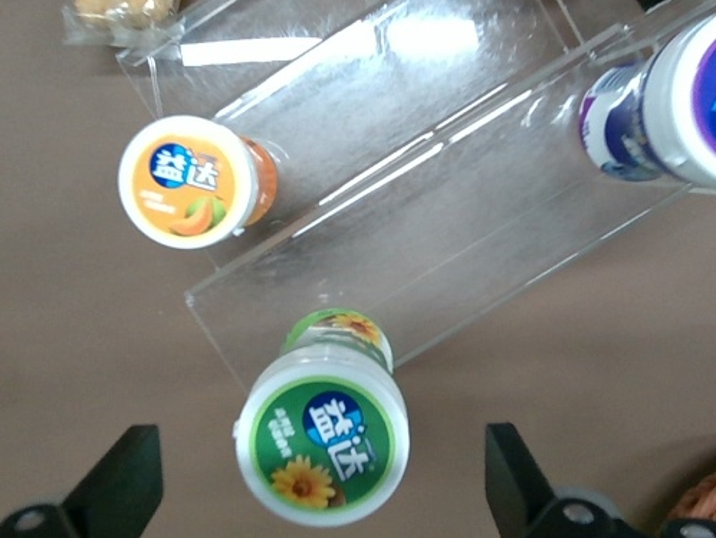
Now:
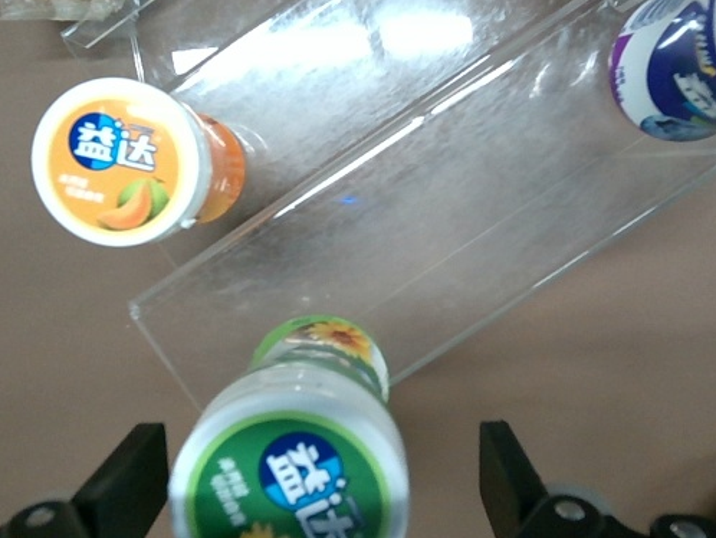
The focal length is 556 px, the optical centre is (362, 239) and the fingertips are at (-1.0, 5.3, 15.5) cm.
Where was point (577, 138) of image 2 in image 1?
[551, 175]
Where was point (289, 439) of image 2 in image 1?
[325, 396]
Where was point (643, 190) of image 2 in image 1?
[604, 218]
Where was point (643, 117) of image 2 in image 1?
[603, 162]
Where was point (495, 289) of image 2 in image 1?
[481, 293]
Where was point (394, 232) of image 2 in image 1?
[402, 244]
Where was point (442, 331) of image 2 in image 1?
[437, 325]
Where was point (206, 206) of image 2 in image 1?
[250, 217]
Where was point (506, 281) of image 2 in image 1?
[491, 286]
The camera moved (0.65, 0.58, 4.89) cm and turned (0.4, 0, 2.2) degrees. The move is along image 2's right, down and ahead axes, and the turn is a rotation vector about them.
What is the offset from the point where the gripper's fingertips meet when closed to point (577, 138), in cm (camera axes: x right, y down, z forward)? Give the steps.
Match in image 1: (551, 175)
Lens distortion: small
Corrected for the turn = (551, 175) rotated by (-0.4, 0, -2.2) degrees = (548, 172)
Parallax in y = 172 - 138 = 34 px
Pixels from centre = 172 - 239 = -67 px
Depth = (focal length * move down - pixels from centre * move ahead) / parallax = (556 * 0.58 - (-67) * 4.89) / 34 = (322.48 - (-327.63)) / 34 = 650.11 / 34 = 19.1 cm
Right of the camera = (x - centre x) * depth / focal length = (577 - 362) * 19.1 / 556 = 7.4 cm
Down from the camera = (y - centre y) * depth / focal length = (138 - 239) * 19.1 / 556 = -3.5 cm
From the fingertips = (right, down, depth) - fingertips = (7.4, -3.5, 19.1) - (-1.0, 5.3, 15.5) = (8.4, -8.8, 3.6) cm
Would the fingertips close on that exact spot? no
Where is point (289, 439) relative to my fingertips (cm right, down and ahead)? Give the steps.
Match in image 1: (325, 396)
Lens distortion: small
Corrected for the turn = (325, 396) rotated by (-0.4, 0, -2.2) degrees = (331, 402)
Parallax in x = 331 - 289 = 42 px
Pixels from centre = 331 - 362 = -31 px
Depth = (focal length * move right - pixels from centre * move ahead) / parallax = (556 * 0.65 - (-31) * 4.89) / 42 = (361.4 - (-151.59)) / 42 = 512.99 / 42 = 12.2 cm
Right of the camera = (x - centre x) * depth / focal length = (289 - 362) * 12.2 / 556 = -1.6 cm
Down from the camera = (y - centre y) * depth / focal length = (439 - 239) * 12.2 / 556 = 4.4 cm
From the fingertips = (right, down, depth) - fingertips = (-1.6, 4.4, 12.2) - (-1.0, 5.3, 15.5) = (-0.6, -0.9, -3.3) cm
Would the fingertips close on that exact spot? maybe
